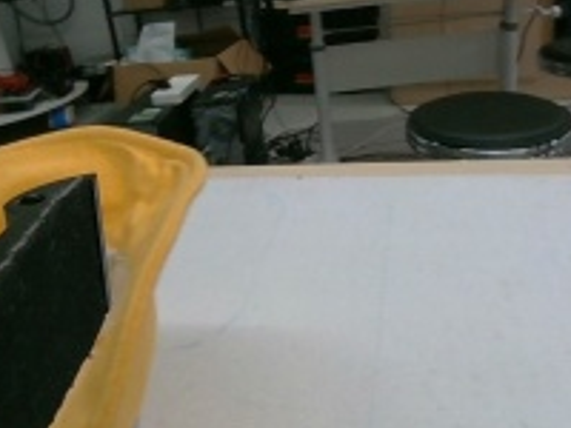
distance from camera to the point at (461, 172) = 0.46 m
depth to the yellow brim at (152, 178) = 0.21 m
